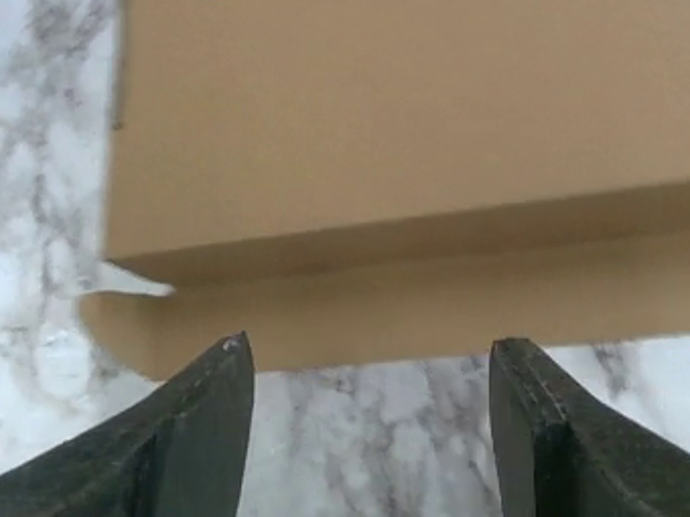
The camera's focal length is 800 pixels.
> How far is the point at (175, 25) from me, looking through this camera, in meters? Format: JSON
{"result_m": 0.247}
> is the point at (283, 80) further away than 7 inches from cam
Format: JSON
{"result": true}
